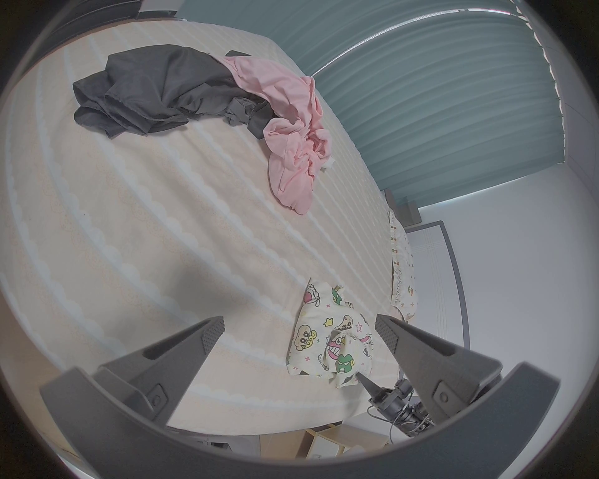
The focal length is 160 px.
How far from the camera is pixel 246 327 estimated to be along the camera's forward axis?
0.696ft

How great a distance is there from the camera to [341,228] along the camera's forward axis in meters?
0.508

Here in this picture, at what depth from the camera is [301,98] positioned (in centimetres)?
26.6

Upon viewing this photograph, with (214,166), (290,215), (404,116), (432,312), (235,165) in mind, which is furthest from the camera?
(404,116)

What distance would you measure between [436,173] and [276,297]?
5.950 feet

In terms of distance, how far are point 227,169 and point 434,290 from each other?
4.651 ft

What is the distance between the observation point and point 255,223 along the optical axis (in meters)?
0.274

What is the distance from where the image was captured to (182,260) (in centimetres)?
17.4

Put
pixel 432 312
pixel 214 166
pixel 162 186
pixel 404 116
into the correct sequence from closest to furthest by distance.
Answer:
1. pixel 162 186
2. pixel 214 166
3. pixel 432 312
4. pixel 404 116

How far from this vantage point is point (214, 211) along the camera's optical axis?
0.222 meters

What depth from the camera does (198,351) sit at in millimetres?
63

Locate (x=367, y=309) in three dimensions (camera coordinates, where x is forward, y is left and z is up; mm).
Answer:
(522, -244, -250)

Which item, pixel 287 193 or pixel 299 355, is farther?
pixel 287 193

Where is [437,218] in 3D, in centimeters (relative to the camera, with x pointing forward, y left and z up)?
(129.1, -137.6, 20.6)

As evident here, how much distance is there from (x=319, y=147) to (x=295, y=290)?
1.013 ft

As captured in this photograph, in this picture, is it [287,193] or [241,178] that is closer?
[241,178]

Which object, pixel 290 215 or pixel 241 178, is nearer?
pixel 241 178

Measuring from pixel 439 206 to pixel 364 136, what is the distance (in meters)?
1.068

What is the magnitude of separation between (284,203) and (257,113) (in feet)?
0.694

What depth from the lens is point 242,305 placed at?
0.715 feet

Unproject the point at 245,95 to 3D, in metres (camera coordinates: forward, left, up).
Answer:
(0.243, 0.105, 0.285)

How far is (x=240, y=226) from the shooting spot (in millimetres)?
250

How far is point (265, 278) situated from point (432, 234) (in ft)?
5.324
